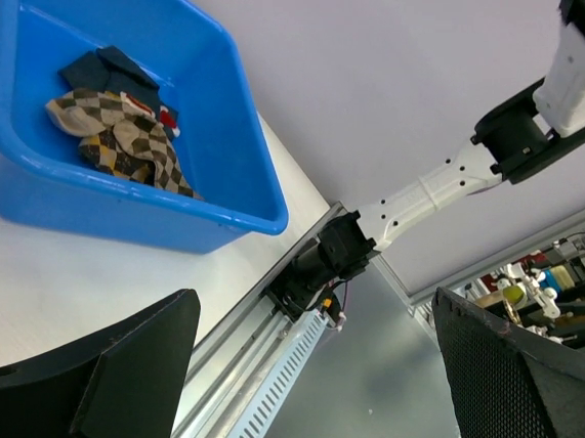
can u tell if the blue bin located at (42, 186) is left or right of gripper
Left.
